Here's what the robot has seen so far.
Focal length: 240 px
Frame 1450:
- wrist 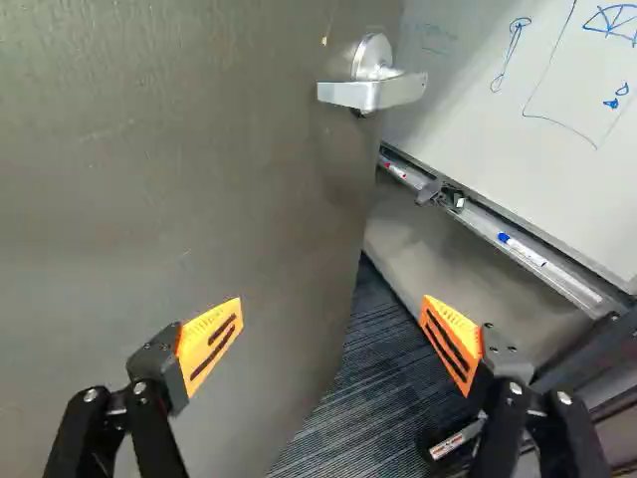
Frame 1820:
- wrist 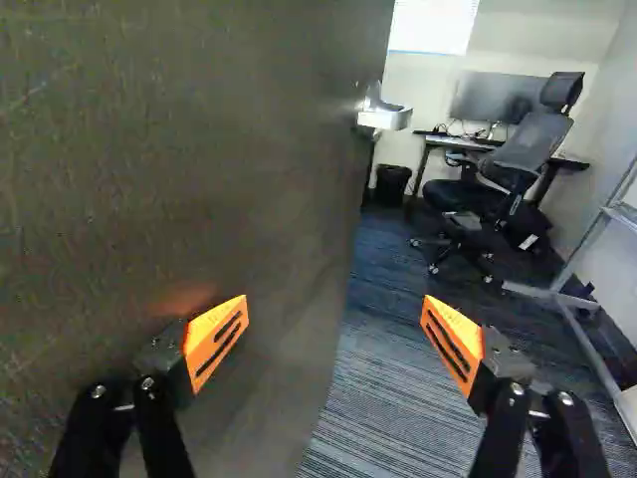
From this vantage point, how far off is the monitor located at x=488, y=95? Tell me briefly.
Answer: Somewhere near 2043 mm.
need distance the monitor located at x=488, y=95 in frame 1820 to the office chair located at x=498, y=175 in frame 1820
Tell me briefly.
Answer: The distance is about 1098 mm.
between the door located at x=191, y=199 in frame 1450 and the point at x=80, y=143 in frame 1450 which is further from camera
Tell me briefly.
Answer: The door located at x=191, y=199 in frame 1450 is deeper.
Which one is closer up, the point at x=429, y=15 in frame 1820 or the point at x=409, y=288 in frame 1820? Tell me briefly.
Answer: It's the point at x=409, y=288 in frame 1820.
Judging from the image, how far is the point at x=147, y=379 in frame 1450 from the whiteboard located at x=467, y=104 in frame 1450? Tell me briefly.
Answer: Estimated: 882 mm.
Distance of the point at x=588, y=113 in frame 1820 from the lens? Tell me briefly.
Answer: Close to 1890 mm.
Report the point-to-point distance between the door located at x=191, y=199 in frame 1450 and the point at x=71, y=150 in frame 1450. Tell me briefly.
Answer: Roughly 75 mm.
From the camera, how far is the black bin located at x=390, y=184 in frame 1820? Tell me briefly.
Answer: 2595 mm or so.
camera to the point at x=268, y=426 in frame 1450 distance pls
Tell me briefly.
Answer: The point at x=268, y=426 in frame 1450 sits about 573 mm away.
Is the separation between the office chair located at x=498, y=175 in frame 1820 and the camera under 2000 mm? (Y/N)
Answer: Y
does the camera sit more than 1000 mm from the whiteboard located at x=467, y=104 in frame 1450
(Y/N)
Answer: N
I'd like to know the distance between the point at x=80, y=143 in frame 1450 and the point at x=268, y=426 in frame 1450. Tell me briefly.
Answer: roughly 662 mm
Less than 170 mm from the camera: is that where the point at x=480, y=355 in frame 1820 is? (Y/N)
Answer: Y
